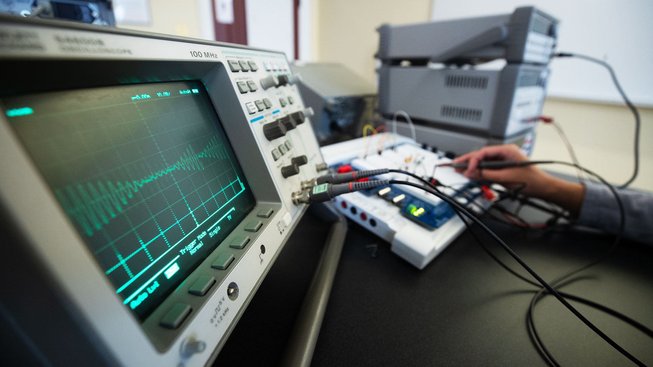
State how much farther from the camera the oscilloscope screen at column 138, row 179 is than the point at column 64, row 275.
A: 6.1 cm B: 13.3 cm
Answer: A: 6.1 cm
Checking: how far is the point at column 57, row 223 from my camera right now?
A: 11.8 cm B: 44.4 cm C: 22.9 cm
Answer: A: 11.8 cm
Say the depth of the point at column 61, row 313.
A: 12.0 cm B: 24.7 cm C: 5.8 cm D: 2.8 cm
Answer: A: 12.0 cm
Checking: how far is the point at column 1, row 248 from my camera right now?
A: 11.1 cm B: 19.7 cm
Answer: A: 11.1 cm
